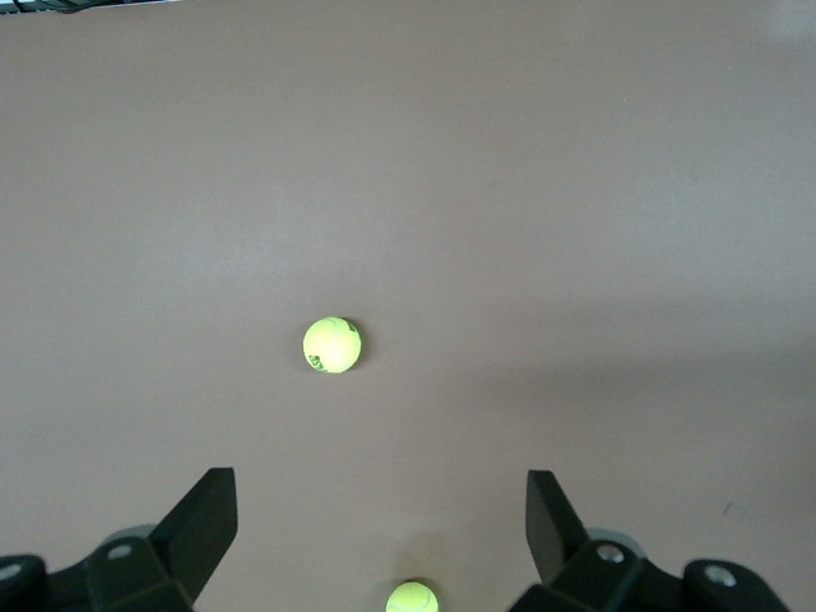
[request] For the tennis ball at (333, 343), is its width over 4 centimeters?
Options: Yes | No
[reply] Yes
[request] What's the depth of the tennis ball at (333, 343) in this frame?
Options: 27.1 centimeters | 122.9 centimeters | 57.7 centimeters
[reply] 57.7 centimeters
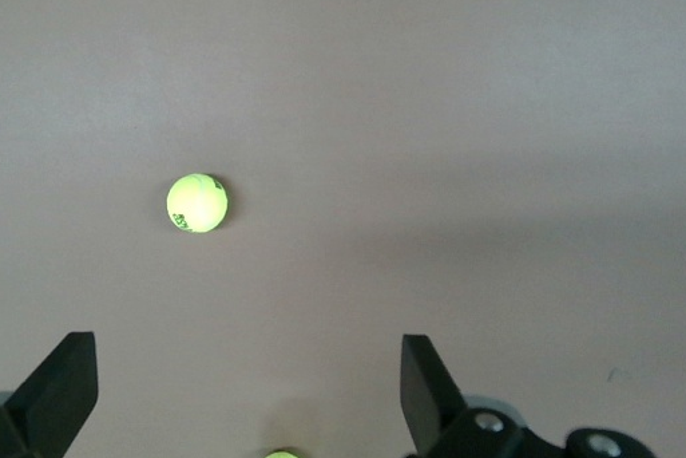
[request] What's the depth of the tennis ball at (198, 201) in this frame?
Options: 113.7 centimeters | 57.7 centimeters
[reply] 57.7 centimeters
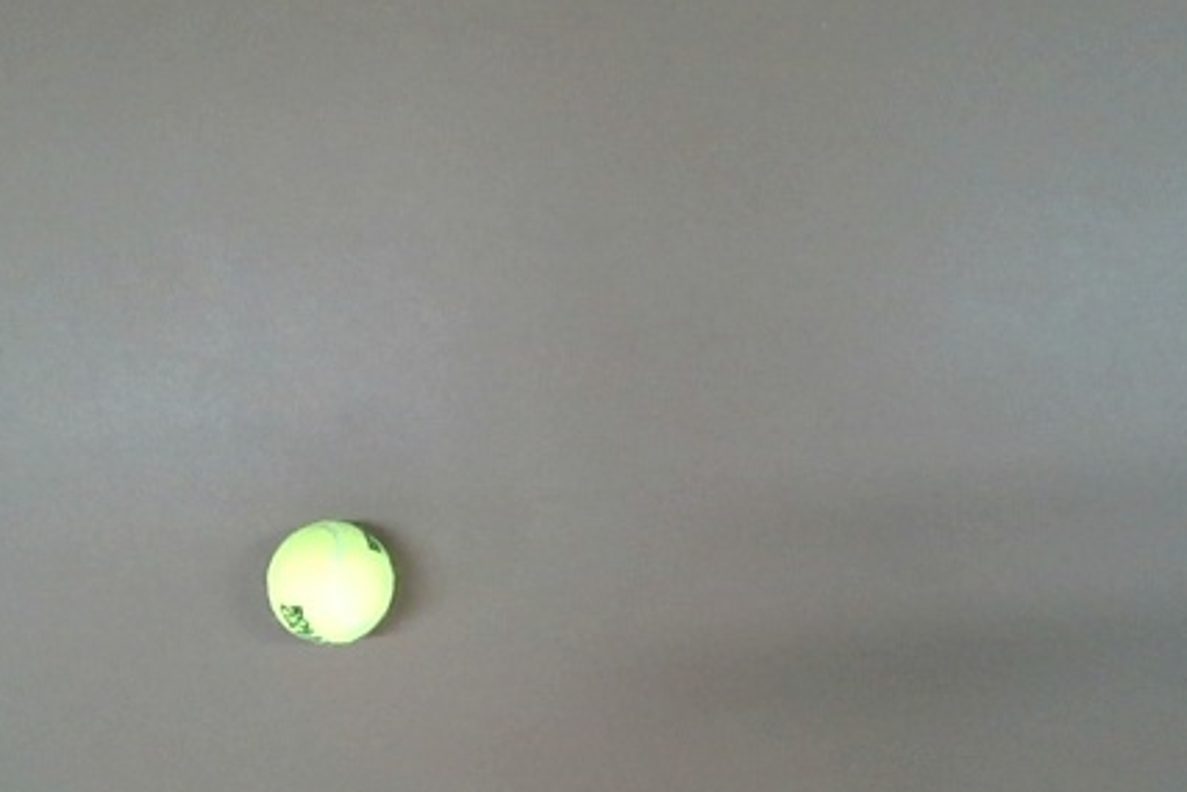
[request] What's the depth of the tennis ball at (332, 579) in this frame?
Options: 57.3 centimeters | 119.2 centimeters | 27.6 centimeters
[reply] 57.3 centimeters
